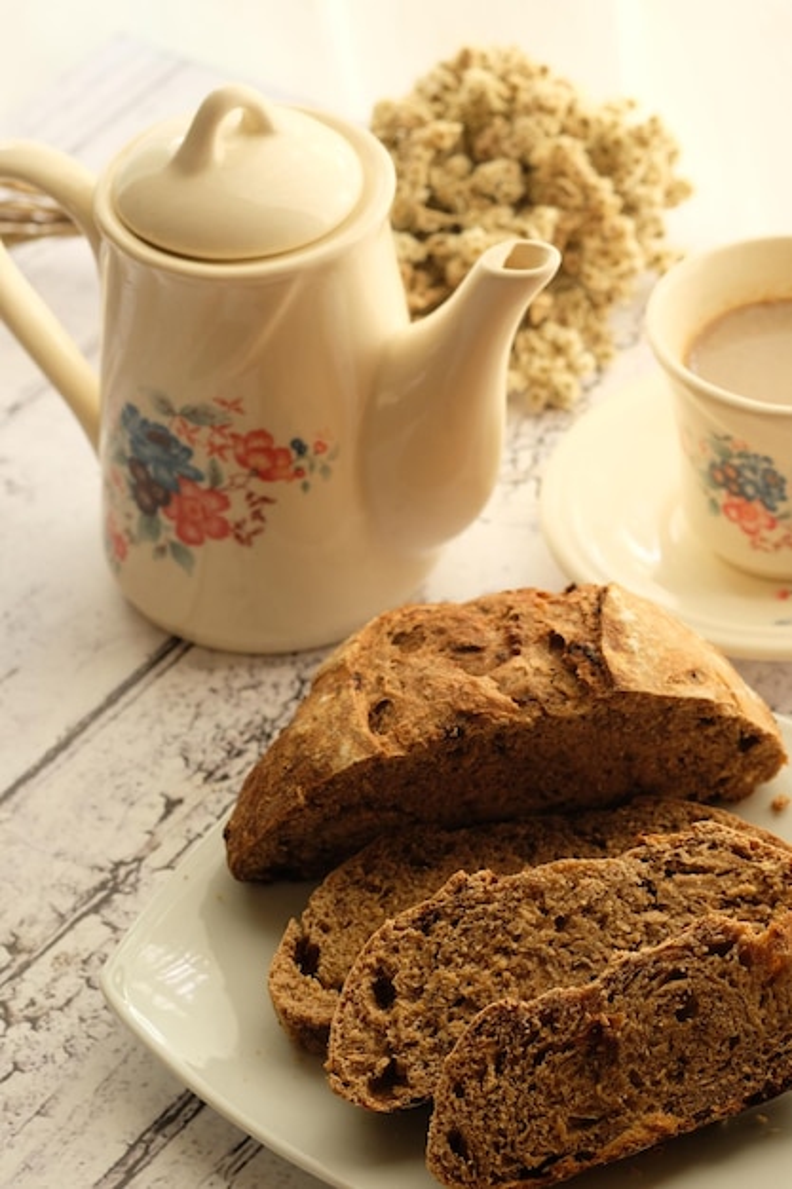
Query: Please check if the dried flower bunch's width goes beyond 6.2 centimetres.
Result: Yes.
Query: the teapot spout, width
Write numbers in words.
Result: Four centimetres.
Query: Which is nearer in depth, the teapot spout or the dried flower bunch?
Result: The teapot spout.
